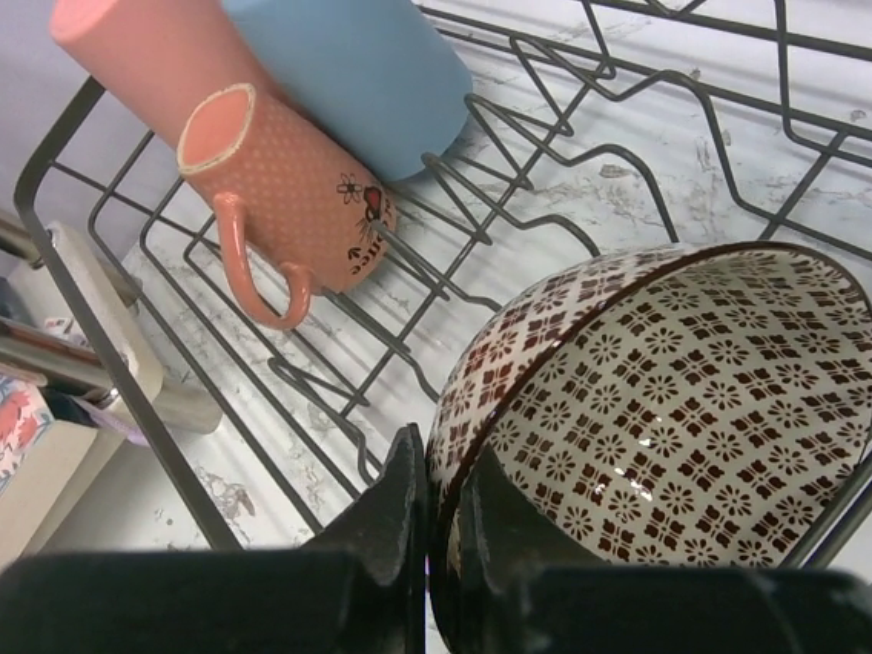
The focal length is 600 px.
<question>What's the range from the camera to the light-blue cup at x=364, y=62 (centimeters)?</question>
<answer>Approx. 26.6cm.</answer>
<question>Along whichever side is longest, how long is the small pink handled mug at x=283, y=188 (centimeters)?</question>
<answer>Approx. 10.3cm.</answer>
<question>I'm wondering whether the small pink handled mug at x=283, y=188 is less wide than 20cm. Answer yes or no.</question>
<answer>Yes.</answer>
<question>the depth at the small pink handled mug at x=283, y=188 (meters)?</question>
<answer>Approx. 0.259m.</answer>
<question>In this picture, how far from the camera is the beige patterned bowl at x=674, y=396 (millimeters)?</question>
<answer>Approx. 169mm.</answer>
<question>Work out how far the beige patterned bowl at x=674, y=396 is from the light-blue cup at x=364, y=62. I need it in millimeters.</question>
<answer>Approx. 202mm.</answer>
